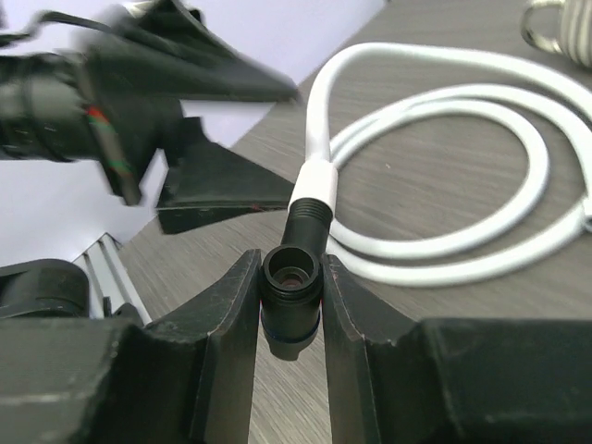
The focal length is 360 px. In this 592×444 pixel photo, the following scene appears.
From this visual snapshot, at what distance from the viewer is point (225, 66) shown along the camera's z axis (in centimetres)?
16.3

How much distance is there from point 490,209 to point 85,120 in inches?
11.13

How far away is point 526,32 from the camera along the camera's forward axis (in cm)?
35.0

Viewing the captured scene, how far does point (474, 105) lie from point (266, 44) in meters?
0.41

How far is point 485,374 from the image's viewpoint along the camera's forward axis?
31 mm

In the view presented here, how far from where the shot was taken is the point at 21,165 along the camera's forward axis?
1.624 feet

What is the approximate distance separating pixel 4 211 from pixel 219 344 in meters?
0.59

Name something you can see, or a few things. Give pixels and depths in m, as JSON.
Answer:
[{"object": "black T-shaped fitting", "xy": [291, 288], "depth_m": 0.124}]

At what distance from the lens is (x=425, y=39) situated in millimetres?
516

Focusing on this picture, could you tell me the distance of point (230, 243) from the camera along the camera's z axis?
1.372 ft

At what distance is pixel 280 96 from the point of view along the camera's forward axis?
0.500 ft

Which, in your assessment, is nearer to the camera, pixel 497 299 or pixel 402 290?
pixel 497 299

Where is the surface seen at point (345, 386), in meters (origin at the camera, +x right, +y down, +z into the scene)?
(0.009, 0.031, 0.067)

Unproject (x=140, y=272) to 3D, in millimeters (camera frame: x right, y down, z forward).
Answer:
(-204, 66, 469)

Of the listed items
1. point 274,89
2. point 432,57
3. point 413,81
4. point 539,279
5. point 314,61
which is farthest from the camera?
point 314,61

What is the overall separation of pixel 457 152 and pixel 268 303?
288 millimetres

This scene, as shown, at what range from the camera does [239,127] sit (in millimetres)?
651

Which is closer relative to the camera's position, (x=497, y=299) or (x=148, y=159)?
(x=148, y=159)
